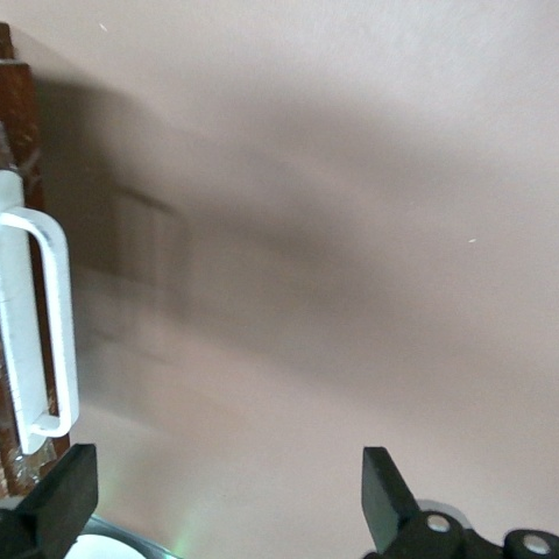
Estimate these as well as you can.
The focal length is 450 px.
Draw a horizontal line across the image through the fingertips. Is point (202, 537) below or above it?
Below.
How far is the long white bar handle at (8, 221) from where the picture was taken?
26.0 centimetres.
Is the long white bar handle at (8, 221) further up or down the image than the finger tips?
Up.
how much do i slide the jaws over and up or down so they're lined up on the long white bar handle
Left by 13.2 centimetres, then up by 7.2 centimetres.
